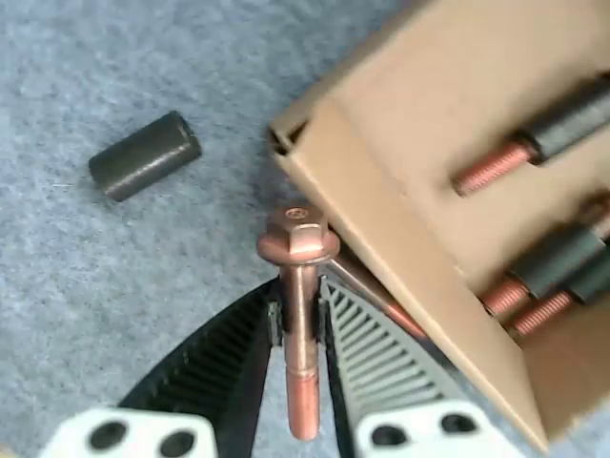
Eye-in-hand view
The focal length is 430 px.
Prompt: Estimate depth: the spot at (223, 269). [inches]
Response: 6.9 in

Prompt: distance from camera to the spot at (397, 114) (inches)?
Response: 6.4 in

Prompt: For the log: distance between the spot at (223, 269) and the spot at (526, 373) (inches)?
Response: 5.3 in

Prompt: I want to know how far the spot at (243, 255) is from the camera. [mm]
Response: 174 mm

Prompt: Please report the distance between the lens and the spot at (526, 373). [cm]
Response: 18.4 cm

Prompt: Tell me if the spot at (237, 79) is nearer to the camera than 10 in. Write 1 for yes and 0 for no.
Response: 1

